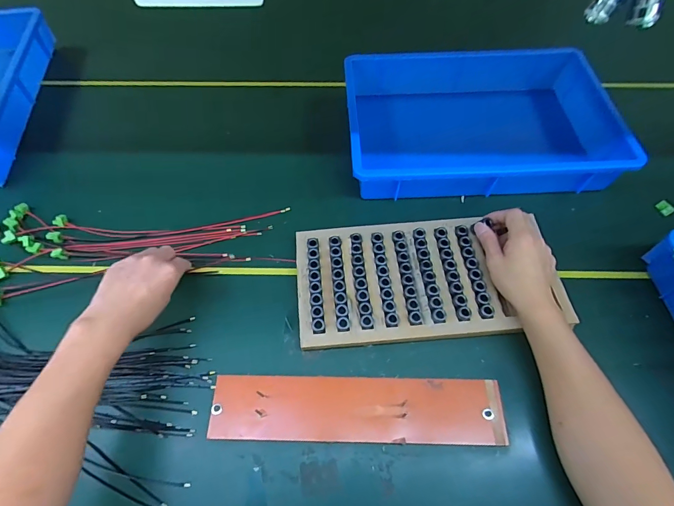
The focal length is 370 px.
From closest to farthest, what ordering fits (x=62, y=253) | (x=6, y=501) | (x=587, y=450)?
(x=6, y=501) < (x=587, y=450) < (x=62, y=253)

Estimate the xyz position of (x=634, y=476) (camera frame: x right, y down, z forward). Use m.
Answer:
(0.283, 0.212, 0.350)

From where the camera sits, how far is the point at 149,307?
422mm

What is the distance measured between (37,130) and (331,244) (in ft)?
1.991

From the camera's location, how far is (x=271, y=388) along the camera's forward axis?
44.7 cm

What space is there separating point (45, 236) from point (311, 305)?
1.381 ft

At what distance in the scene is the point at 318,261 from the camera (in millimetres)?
515

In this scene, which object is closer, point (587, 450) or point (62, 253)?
point (587, 450)

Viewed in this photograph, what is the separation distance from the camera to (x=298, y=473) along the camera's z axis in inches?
16.26

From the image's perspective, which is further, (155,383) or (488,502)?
(155,383)

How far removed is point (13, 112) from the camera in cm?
64.4

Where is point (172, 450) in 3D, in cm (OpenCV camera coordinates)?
(-18.9, 22.6, 42.2)

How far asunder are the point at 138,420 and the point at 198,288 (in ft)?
0.573

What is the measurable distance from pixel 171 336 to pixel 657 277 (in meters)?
0.645

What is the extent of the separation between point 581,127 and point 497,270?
329 mm

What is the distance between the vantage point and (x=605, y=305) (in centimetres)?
54.0

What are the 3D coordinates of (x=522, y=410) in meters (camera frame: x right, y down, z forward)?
(0.217, 0.184, 0.432)

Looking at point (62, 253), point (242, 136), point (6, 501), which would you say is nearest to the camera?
point (6, 501)

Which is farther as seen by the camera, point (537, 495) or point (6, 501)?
point (537, 495)

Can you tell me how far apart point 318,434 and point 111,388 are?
0.260 m

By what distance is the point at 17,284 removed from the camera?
0.523 m

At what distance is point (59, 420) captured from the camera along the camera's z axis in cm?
32.3

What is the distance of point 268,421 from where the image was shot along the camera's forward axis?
432mm
